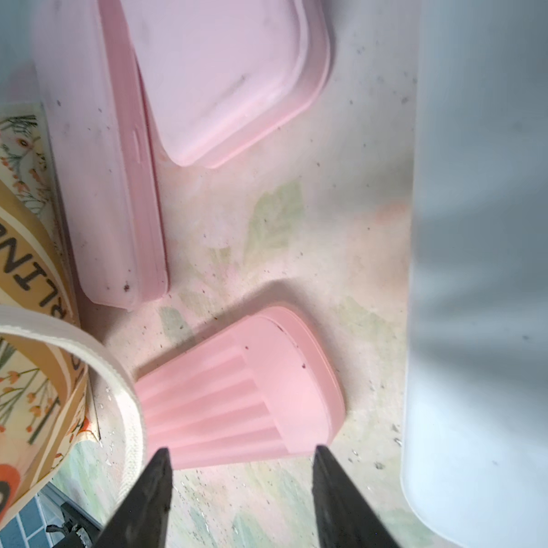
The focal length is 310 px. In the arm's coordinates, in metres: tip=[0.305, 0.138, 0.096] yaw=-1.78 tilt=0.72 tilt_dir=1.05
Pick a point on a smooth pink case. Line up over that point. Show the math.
Smooth pink case: pixel (114, 190)
Spot straight below the gripper: (340, 354)
Offset right in the picture ~ -0.143 m
Offset up in the picture ~ 0.075 m
Picture right, in the arm's axes = (cos(yaw), sin(yaw)) = (cos(-1.78), sin(-1.78)) = (-0.208, -0.978)
Picture up, in the arm's axes = (-sin(yaw), cos(yaw)) = (0.978, -0.208)
Move = offset right * picture right + offset up * picture up = -0.143 * (-0.208, -0.978) + 0.075 * (0.978, -0.208) = (0.103, 0.124) m
Goal = tip + move = (0.305, 0.138) + (0.103, 0.124) = (0.408, 0.262) m
Distance to move = sqrt(0.103**2 + 0.124**2) = 0.161 m
Already lined up (within 0.02 m)? 0.161 >= 0.02, so no
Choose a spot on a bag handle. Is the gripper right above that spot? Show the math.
Bag handle: pixel (5, 323)
Spot straight below the gripper: (340, 354)
Offset right in the picture ~ -0.115 m
Offset up in the picture ~ 0.020 m
Picture right, in the arm's axes = (cos(yaw), sin(yaw)) = (cos(-1.78), sin(-1.78)) = (-0.208, -0.978)
Picture up, in the arm's axes = (-sin(yaw), cos(yaw)) = (0.978, -0.208)
Move = offset right * picture right + offset up * picture up = -0.115 * (-0.208, -0.978) + 0.020 * (0.978, -0.208) = (0.043, 0.108) m
Goal = tip + move = (0.305, 0.138) + (0.043, 0.108) = (0.348, 0.246) m
Distance to move = sqrt(0.043**2 + 0.108**2) = 0.116 m
Lined up (within 0.02 m)? 0.116 >= 0.02, so no
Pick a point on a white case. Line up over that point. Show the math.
White case: pixel (531, 285)
Spot straight below the gripper: (340, 354)
Offset right in the picture ~ 0.060 m
Offset up in the picture ~ 0.052 m
Picture right, in the arm's axes = (cos(yaw), sin(yaw)) = (cos(-1.78), sin(-1.78)) = (-0.208, -0.978)
Picture up, in the arm's axes = (-sin(yaw), cos(yaw)) = (0.978, -0.208)
Move = offset right * picture right + offset up * picture up = 0.060 * (-0.208, -0.978) + 0.052 * (0.978, -0.208) = (0.038, -0.069) m
Goal = tip + move = (0.305, 0.138) + (0.038, -0.069) = (0.343, 0.069) m
Distance to move = sqrt(0.038**2 + (-0.069)**2) = 0.079 m
Already lined up (within 0.02 m)? 0.079 >= 0.02, so no
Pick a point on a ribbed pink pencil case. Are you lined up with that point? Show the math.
Ribbed pink pencil case: pixel (243, 403)
Spot straight below the gripper: (340, 354)
Offset right in the picture ~ -0.048 m
Offset up in the picture ~ -0.039 m
Picture right, in the arm's axes = (cos(yaw), sin(yaw)) = (cos(-1.78), sin(-1.78)) = (-0.208, -0.978)
Picture up, in the arm's axes = (-sin(yaw), cos(yaw)) = (0.978, -0.208)
Move = offset right * picture right + offset up * picture up = -0.048 * (-0.208, -0.978) + (-0.039) * (0.978, -0.208) = (-0.028, 0.055) m
Goal = tip + move = (0.305, 0.138) + (-0.028, 0.055) = (0.277, 0.193) m
Distance to move = sqrt((-0.028)**2 + 0.055**2) = 0.062 m
Lined up (within 0.02 m)? 0.062 >= 0.02, so no
